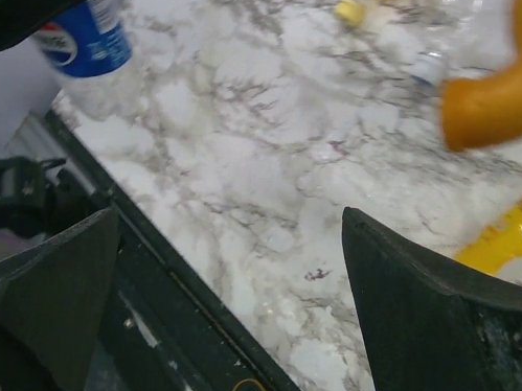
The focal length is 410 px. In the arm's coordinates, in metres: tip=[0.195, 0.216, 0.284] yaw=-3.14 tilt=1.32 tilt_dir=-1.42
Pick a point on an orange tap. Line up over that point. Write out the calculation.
Orange tap: pixel (515, 102)
Going straight down, the gripper lands at: (387, 289)
Offset right in the image ≈ 0.092 m
Offset up in the image ≈ 0.009 m
Image right, in the arm's axes = (cos(yaw), sin(yaw)) = (cos(-3.14), sin(-3.14)) = (-1.000, -0.002)
Image up, in the arm's axes = (-sin(yaw), cos(yaw)) = (0.002, -1.000)
Move = offset right × image right + offset up × image up = 0.092 × (-1.000, -0.002) + 0.009 × (0.002, -1.000) = (-0.092, -0.009) m
Goal = tip + move = (0.195, 0.216) + (-0.092, -0.009) = (0.103, 0.207) m
Distance to move = √((-0.092)² + (-0.009)²) = 0.092 m
Lined up already (within 0.02 m)? 0.092 ≥ 0.02, so no
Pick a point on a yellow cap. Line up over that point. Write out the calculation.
Yellow cap: pixel (349, 8)
Going straight down, the gripper lands at: (387, 289)
Offset right in the image ≈ 0.010 m (measured in the arm's xy plane; from this camera angle, the point appears left of the landing spot)
Offset up in the image ≈ 0.293 m
Image right, in the arm's axes = (cos(yaw), sin(yaw)) = (cos(-3.14), sin(-3.14)) = (-1.000, -0.002)
Image up, in the arm's axes = (-sin(yaw), cos(yaw)) = (0.002, -1.000)
Move = offset right × image right + offset up × image up = 0.010 × (-1.000, -0.002) + 0.293 × (0.002, -1.000) = (-0.009, -0.293) m
Goal = tip + move = (0.195, 0.216) + (-0.009, -0.293) = (0.186, -0.077) m
Distance to move = √((-0.009)² + (-0.293)²) = 0.293 m
Lined up already (within 0.02 m)? 0.293 ≥ 0.02, so no
